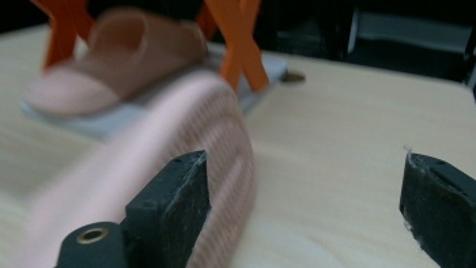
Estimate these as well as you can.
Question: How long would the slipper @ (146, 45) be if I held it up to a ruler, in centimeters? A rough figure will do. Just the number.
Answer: 21

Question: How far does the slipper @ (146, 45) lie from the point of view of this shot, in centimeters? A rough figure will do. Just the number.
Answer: 35

